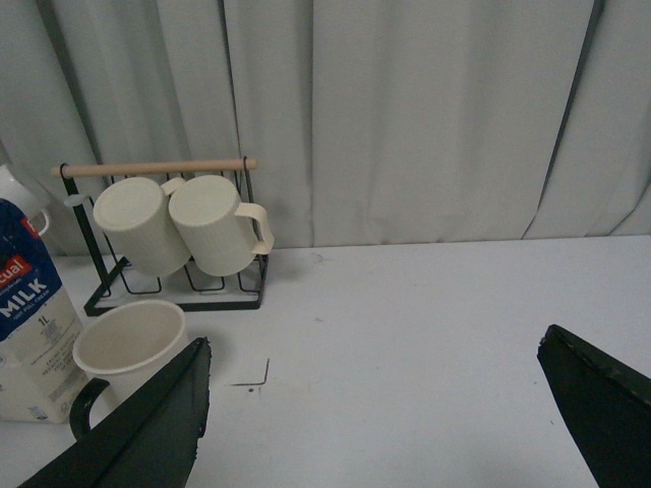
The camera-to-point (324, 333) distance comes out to 48 centimeters.
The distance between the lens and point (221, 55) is 46 centimeters.
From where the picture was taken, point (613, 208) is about 61 centimeters away.
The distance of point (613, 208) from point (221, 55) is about 60 centimeters.
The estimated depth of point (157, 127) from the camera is 52 centimeters.
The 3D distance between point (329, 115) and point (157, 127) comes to 22 centimeters.
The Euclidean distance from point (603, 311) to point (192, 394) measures 56 centimeters.
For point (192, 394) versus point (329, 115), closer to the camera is point (192, 394).
